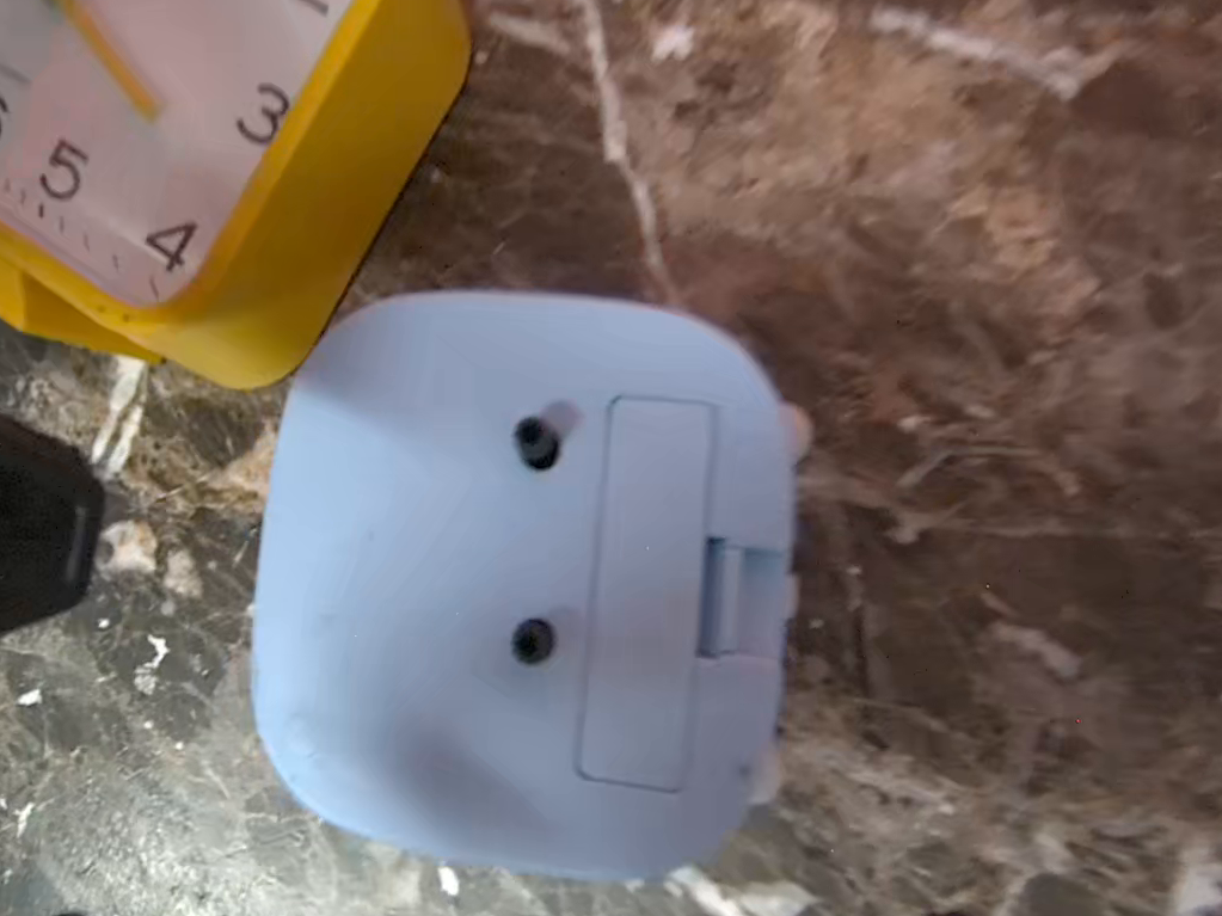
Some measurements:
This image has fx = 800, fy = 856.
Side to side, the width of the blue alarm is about 8.6 cm.
